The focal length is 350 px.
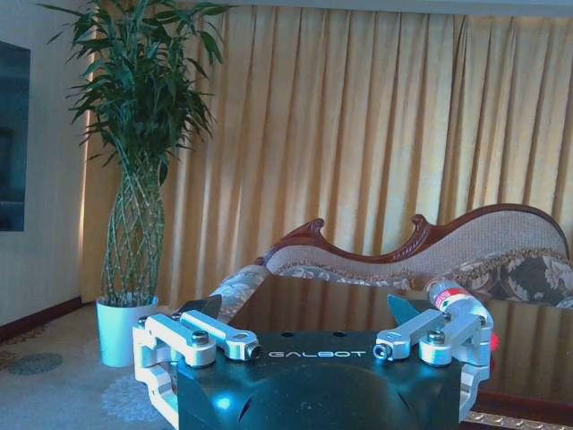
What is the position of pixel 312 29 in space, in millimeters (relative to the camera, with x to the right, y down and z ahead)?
(178, -1352, 2501)

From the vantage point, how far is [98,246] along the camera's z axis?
2.686 m

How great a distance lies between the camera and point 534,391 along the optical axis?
0.419 metres

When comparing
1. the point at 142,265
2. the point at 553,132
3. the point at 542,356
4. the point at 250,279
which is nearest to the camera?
the point at 542,356

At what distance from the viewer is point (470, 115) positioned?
2.446 metres

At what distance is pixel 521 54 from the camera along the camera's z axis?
2410mm

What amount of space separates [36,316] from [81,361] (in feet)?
2.177

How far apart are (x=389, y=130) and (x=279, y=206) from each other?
3.110 ft

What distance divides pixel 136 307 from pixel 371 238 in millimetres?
1583

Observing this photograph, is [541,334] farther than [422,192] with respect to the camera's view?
No

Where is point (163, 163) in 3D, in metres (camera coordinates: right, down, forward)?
(-0.737, -0.329, 2.087)

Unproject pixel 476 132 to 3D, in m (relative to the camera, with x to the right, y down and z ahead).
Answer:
(1.320, -0.608, 2.453)

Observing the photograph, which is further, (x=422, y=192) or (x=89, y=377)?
(x=422, y=192)

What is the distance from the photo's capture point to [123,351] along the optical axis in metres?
1.917

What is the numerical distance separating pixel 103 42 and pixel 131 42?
0.151 metres

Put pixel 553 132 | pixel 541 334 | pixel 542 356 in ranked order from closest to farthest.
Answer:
pixel 542 356 < pixel 541 334 < pixel 553 132

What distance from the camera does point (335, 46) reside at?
2.493 meters

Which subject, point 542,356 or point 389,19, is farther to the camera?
point 389,19

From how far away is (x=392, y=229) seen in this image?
2.504 metres

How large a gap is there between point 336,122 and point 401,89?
50.5 centimetres

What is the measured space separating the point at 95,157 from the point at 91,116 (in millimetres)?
297

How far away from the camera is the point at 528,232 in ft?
6.108

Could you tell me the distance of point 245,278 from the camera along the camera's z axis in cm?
167.1
